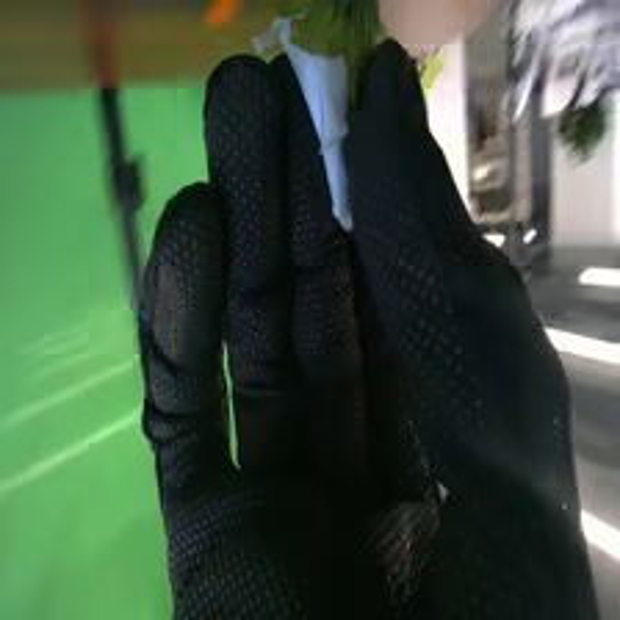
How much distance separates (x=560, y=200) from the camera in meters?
4.351

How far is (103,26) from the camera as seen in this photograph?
23.4 centimetres

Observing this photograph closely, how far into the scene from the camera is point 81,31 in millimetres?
233

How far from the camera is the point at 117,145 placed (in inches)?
13.44

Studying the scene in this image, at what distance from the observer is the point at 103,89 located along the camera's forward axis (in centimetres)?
32.9

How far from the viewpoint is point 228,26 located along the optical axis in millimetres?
276

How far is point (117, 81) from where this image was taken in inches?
12.67

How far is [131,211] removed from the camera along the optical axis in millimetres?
351
